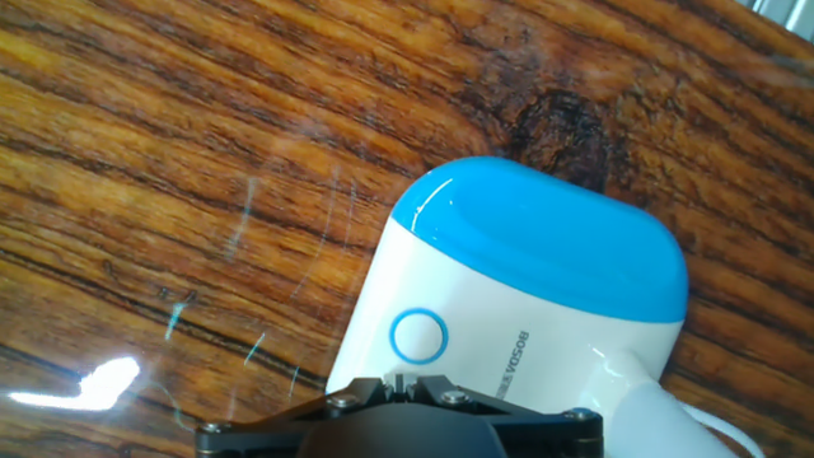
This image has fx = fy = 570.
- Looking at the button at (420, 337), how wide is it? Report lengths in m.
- Roughly 0.026 meters.
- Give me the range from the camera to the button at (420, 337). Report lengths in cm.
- 25.7 centimeters or so.
